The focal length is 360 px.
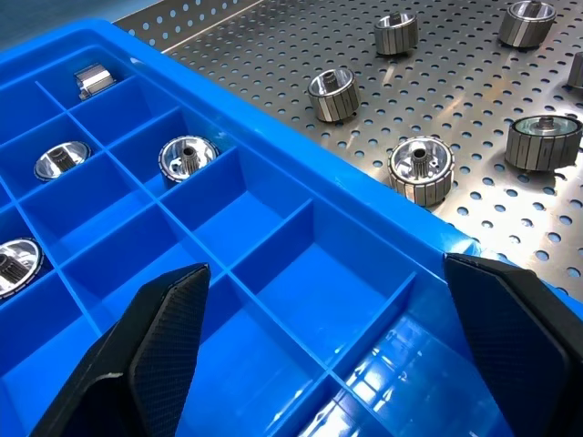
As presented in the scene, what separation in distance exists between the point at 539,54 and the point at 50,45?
385 mm

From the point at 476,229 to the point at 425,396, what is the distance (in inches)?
4.28

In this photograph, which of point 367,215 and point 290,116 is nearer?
point 367,215

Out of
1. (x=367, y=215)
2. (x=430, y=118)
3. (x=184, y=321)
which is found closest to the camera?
(x=184, y=321)

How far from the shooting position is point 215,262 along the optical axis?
165mm

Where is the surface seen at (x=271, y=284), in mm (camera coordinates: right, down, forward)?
(-11, 34, 189)

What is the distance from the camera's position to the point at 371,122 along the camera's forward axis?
27.8 cm

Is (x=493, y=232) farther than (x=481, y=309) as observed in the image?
Yes

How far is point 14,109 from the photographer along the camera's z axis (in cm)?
24.0

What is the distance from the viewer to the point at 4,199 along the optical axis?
22.2 centimetres

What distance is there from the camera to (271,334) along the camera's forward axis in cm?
17.0

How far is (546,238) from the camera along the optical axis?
0.209 meters

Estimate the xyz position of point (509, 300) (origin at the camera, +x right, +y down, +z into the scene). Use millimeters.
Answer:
(44, 16, 73)

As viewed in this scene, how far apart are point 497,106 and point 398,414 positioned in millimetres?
242

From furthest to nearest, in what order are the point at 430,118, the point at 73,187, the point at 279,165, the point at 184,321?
the point at 430,118 → the point at 73,187 → the point at 279,165 → the point at 184,321

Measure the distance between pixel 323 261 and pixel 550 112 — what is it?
0.713 ft

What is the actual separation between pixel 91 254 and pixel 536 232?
24.6 cm

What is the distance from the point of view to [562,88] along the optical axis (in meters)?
0.281

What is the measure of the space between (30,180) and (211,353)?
0.565 feet

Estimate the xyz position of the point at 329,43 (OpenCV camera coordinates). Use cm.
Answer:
(3.6, -17.2, 34.6)

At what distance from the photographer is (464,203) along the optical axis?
22.7cm

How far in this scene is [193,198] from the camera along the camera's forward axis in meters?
0.199

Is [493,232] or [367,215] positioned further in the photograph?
[493,232]
